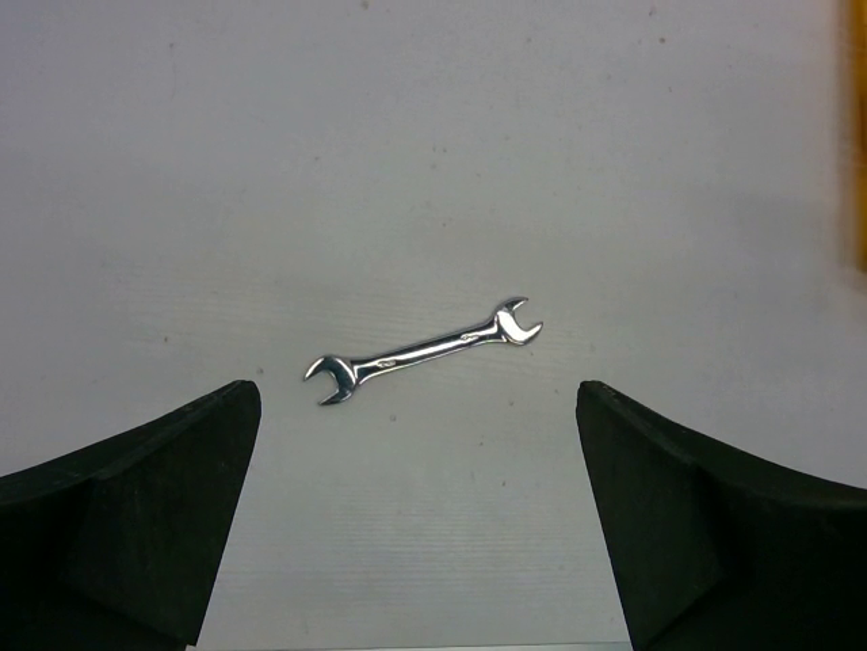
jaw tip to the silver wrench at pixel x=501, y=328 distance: 24.8 centimetres
